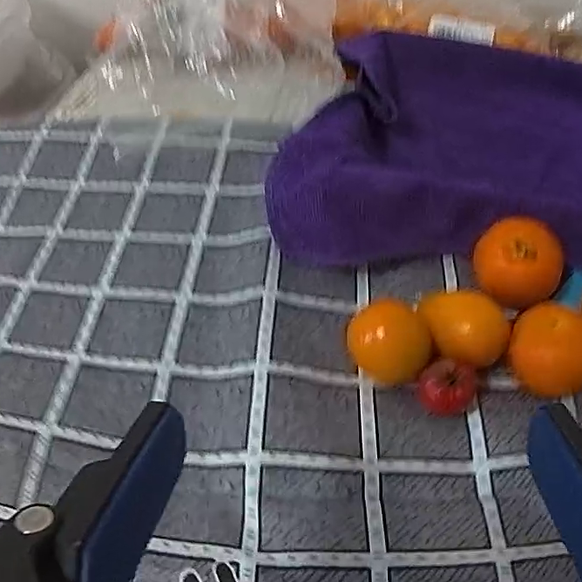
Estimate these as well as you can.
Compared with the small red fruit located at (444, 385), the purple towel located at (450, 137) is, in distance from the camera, farther.
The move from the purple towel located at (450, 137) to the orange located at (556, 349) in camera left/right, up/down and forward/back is 1.7cm right, 11.7cm down and 14.1cm back.
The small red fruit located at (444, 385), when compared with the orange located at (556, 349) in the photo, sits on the left.
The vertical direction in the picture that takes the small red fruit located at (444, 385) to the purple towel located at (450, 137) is up.
